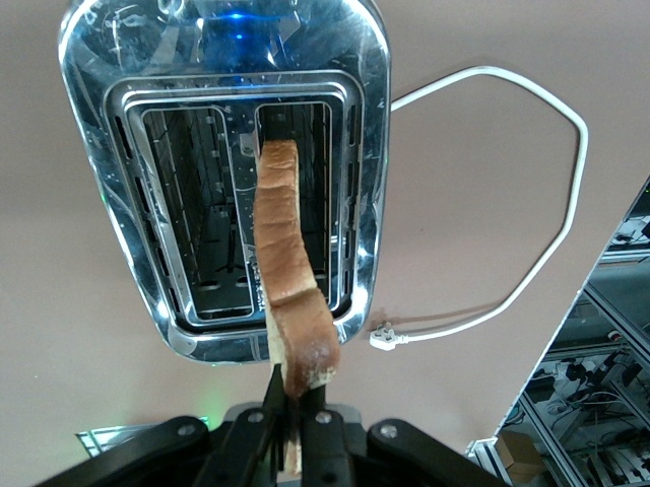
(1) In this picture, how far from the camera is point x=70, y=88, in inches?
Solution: I'd estimate 6.7 inches.
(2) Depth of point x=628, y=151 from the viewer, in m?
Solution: Around 0.459 metres.
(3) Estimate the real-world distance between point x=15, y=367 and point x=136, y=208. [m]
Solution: ~0.458 metres
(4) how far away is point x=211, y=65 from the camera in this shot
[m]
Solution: That's 0.170 metres.
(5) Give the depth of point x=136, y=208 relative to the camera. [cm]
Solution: Looks like 20.6 centimetres.
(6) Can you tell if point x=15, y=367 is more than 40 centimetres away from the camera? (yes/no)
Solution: yes
